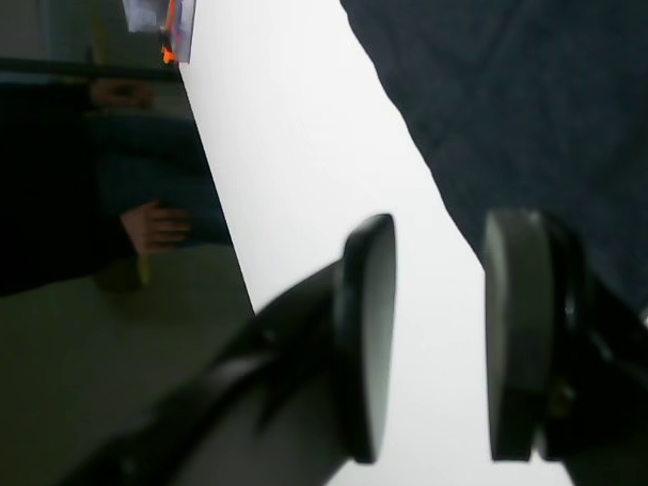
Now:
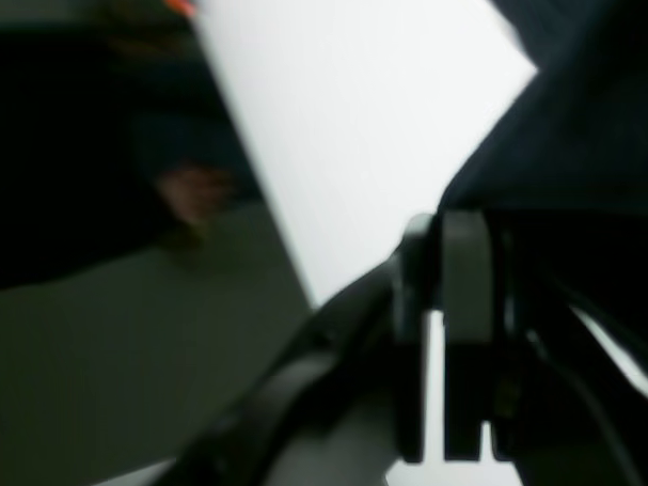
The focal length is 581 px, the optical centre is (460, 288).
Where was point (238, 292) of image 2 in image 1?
[179, 342]
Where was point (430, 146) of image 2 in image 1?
[343, 135]
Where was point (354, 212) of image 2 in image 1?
[292, 203]
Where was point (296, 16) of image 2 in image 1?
[261, 60]
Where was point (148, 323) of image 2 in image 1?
[84, 366]
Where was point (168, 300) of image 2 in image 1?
[106, 346]
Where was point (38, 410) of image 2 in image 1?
out of view
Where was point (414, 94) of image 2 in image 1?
[335, 101]
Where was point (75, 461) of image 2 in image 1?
out of view
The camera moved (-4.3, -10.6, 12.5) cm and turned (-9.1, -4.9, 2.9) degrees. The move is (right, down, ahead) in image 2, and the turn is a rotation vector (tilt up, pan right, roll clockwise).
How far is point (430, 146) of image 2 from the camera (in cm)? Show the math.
Match in image 1: (343, 135)
Lens distortion: small
Without the rotation = (343, 135) rotated by (9.1, 4.9, -2.9) degrees = (379, 39)
Parallax in y = 39 - 146 = -107 px
Pixels from centre = 39 - 288 = -249 px
Depth = (focal length * move down - pixels from centre * move ahead) / parallax = (581 * (-10.6) - (-249) * 12.5) / (-107) = (-6158.6 - (-3112.5)) / (-107) = -3046.1 / (-107) = 28.5 cm
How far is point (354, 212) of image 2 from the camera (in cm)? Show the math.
Match in image 1: (292, 203)
Lens distortion: small
Without the rotation = (292, 203) rotated by (9.1, 4.9, -2.9) degrees = (333, 116)
Parallax in y = 116 - 212 = -96 px
Pixels from centre = 116 - 288 = -172 px
Depth = (focal length * move down - pixels from centre * move ahead) / parallax = (581 * (-10.6) - (-172) * 12.5) / (-96) = (-6158.6 - (-2150)) / (-96) = -4008.6 / (-96) = 41.8 cm
